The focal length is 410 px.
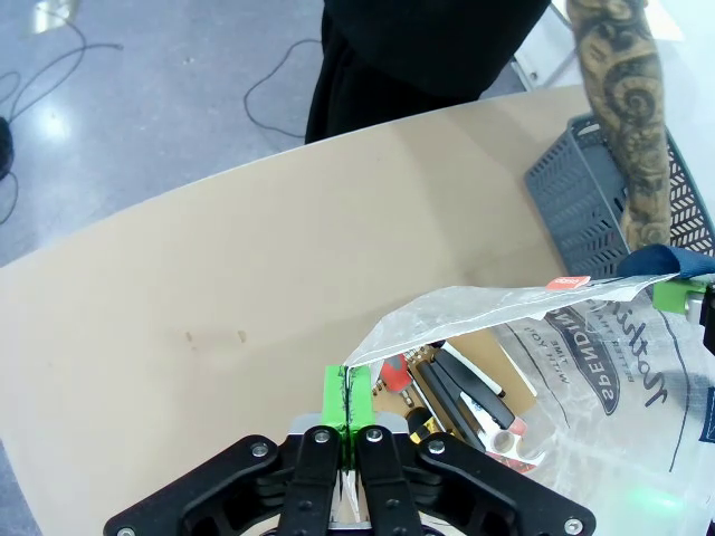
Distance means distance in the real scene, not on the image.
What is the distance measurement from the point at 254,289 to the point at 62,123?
1690 mm

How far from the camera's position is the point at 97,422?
34.1 cm

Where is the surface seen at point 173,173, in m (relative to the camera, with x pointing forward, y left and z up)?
(1.372, 0.680, 0.372)

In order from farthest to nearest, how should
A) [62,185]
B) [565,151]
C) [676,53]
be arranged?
[62,185], [676,53], [565,151]

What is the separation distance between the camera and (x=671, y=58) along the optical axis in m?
0.81

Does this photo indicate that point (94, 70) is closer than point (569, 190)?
No

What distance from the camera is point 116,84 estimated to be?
142.3cm

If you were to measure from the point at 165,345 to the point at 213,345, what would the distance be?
49 millimetres

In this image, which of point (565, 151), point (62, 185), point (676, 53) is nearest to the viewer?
point (565, 151)

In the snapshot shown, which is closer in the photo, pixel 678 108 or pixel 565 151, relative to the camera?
pixel 565 151

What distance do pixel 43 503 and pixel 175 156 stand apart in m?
1.32

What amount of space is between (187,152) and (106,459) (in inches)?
51.18

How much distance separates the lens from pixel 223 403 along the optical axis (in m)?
0.35

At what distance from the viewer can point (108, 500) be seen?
335 millimetres

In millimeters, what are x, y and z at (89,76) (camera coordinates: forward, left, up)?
(1416, 1221, 903)

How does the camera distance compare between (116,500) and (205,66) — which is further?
(205,66)

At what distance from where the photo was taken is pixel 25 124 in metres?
1.33

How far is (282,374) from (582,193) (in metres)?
0.33

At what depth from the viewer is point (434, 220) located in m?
0.39

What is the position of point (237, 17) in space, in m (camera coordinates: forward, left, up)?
(1.573, 0.557, 1.195)

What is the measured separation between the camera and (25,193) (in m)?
1.27

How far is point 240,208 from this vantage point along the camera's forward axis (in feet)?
1.22

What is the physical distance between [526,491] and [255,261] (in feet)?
1.06
